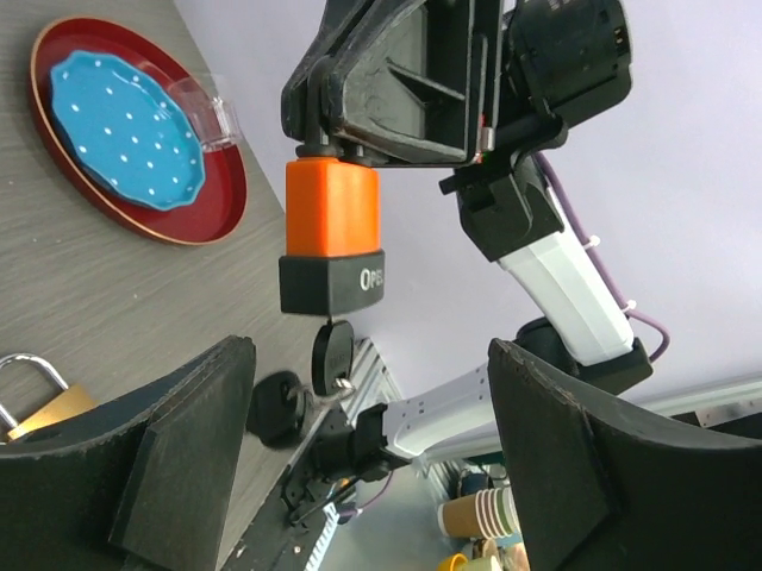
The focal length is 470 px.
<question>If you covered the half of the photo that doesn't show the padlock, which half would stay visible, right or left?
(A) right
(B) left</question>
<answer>B</answer>
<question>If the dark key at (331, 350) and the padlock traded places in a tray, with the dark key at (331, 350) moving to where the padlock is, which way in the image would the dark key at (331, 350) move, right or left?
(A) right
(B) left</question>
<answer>B</answer>
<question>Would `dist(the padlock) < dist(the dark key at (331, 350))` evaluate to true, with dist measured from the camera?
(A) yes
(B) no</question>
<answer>B</answer>
